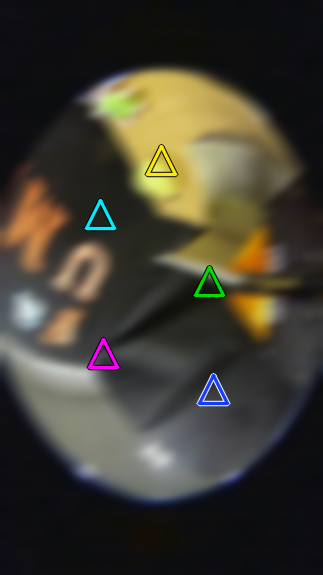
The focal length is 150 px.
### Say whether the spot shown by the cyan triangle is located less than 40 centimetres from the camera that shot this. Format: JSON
{"estimate": false}

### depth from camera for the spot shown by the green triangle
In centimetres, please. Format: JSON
{"estimate_cm": 82.5}

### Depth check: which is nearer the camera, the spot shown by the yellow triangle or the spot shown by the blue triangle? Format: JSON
{"estimate": "spot shown by the yellow triangle"}

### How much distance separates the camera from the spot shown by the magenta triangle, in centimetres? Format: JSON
{"estimate_cm": 100.6}

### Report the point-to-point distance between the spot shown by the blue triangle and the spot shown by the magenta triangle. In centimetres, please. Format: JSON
{"estimate_cm": 97.3}

